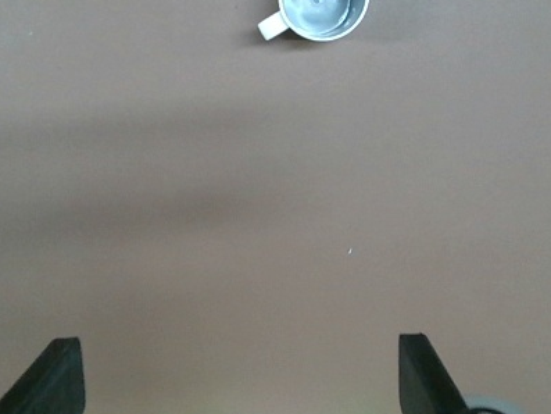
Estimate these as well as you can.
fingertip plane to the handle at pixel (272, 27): 36.9 cm.
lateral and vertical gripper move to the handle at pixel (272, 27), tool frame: 0.9 cm to the right, then 13.4 cm up.
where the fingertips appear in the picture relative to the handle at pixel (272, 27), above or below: Below.
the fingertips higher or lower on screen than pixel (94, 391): Higher.
